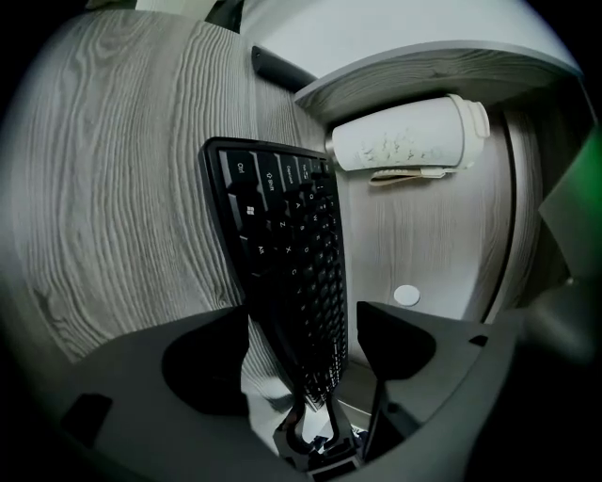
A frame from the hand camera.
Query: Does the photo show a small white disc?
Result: yes
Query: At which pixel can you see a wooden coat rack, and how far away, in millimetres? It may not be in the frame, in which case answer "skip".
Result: skip
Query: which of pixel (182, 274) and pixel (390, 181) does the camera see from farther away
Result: As for pixel (182, 274) and pixel (390, 181), the farther away is pixel (390, 181).
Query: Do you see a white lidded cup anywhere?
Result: yes
